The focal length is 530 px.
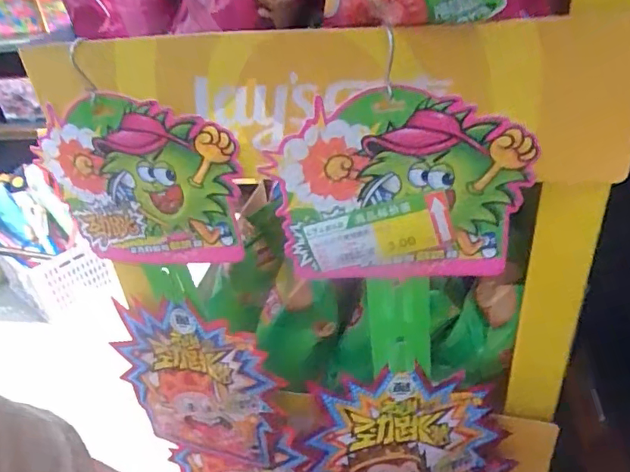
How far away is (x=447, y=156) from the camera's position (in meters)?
0.294

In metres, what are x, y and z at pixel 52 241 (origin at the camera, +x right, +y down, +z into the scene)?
(-1.081, 0.023, 2.166)

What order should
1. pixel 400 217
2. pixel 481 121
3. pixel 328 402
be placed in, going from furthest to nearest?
pixel 328 402 > pixel 400 217 > pixel 481 121

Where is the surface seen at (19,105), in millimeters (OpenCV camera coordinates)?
(-1126, -498, 2002)

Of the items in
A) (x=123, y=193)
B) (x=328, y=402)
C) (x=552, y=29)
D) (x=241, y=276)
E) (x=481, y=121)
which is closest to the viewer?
(x=552, y=29)

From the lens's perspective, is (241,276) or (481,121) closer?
(481,121)

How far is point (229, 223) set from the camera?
0.349 meters

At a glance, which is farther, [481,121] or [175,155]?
[175,155]

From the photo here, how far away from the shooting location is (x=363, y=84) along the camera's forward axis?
27.9 cm

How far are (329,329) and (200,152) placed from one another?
0.190 m

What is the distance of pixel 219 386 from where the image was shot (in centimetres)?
42.2

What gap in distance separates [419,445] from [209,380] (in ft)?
0.566

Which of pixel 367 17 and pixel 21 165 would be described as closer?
pixel 367 17

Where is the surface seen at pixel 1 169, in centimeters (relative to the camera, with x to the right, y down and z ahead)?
(-130.1, -27.8, 217.8)

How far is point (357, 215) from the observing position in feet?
1.046

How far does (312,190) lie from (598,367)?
14.84 inches

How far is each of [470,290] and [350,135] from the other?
18.7cm

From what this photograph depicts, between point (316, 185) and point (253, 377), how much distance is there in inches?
6.94

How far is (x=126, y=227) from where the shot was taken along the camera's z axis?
14.42 inches

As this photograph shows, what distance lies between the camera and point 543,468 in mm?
427

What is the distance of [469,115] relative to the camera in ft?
0.913

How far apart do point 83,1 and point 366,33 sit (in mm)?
188

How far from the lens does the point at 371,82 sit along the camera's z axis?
276 mm
